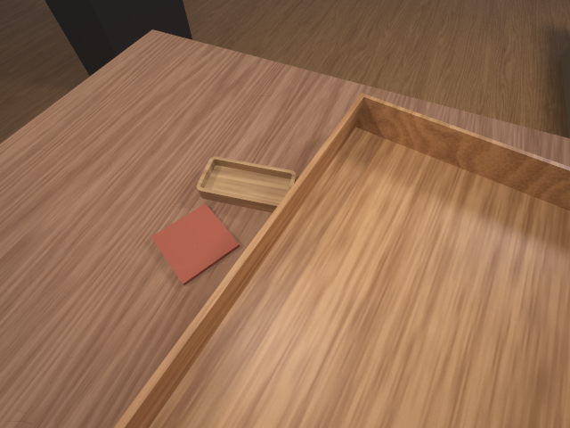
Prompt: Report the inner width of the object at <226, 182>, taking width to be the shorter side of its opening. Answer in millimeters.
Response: 32 mm

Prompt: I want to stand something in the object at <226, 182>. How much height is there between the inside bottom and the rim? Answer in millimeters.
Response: 8 mm

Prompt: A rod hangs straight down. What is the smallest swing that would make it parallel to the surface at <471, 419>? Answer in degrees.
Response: 90°

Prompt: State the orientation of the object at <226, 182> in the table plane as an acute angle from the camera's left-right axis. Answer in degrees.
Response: 13°

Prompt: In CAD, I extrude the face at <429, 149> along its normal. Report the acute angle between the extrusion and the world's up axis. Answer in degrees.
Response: 90°

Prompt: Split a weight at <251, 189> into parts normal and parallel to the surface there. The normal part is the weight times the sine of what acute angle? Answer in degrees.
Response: 90°

